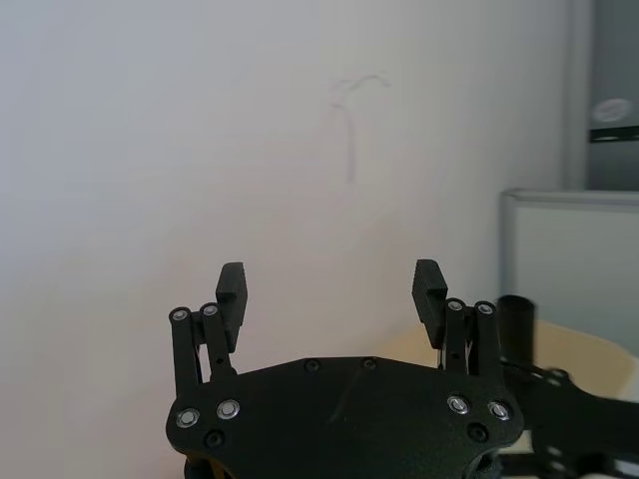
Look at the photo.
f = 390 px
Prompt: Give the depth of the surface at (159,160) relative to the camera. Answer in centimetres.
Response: 39.4 centimetres

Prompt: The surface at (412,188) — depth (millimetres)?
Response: 656 millimetres

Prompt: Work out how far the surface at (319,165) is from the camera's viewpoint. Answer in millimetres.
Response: 526 millimetres

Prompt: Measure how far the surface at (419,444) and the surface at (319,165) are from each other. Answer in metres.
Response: 0.453 metres

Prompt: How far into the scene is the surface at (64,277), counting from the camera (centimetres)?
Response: 35.9 centimetres

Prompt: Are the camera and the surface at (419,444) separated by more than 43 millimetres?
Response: yep

